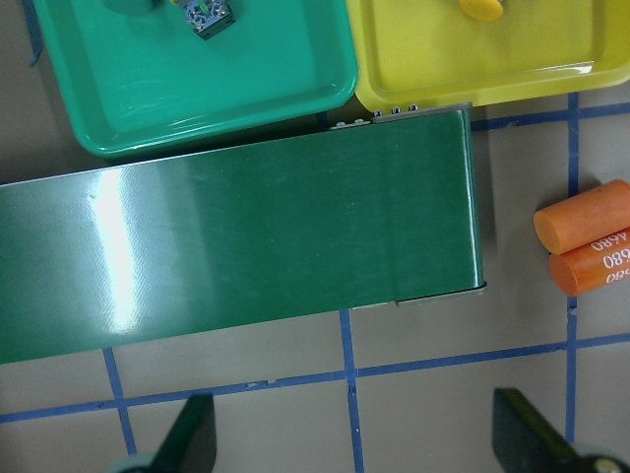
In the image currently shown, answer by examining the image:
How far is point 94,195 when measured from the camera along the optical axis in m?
0.37

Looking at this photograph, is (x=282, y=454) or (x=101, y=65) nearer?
(x=101, y=65)

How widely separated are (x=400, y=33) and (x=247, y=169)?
188 millimetres

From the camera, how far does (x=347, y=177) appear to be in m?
0.37

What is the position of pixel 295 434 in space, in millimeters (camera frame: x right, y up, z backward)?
(-23, -216, -502)

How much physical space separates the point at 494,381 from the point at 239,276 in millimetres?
306

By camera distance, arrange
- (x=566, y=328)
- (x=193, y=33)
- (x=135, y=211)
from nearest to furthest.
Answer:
(x=135, y=211)
(x=193, y=33)
(x=566, y=328)

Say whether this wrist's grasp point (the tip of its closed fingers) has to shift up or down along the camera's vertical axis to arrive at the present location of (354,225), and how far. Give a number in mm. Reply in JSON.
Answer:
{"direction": "up", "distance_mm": 67}

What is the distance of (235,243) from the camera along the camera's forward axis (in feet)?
1.25

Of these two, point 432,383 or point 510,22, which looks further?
point 432,383

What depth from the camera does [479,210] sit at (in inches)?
17.84

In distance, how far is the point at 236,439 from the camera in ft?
1.65

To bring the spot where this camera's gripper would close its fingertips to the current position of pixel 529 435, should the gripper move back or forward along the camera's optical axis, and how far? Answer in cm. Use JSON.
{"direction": "back", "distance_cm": 4.1}

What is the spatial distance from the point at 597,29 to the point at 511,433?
42.4cm

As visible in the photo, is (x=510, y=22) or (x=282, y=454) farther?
(x=282, y=454)

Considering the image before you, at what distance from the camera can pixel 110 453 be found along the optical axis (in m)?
0.50

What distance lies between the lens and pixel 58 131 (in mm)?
421

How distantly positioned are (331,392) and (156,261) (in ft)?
0.78

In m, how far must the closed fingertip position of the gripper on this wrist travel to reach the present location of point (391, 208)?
0.24

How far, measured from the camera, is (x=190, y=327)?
391 mm

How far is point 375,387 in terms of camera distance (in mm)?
492

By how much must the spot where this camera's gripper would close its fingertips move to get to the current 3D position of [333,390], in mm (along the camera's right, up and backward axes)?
(6, -108, -331)

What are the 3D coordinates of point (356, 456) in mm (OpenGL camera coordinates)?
(44, -245, -510)

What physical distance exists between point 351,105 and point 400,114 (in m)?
0.07

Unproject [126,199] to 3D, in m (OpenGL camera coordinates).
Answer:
(-0.154, 0.030, -0.370)

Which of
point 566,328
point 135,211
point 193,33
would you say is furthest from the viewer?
point 566,328

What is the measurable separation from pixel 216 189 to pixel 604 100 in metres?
0.37
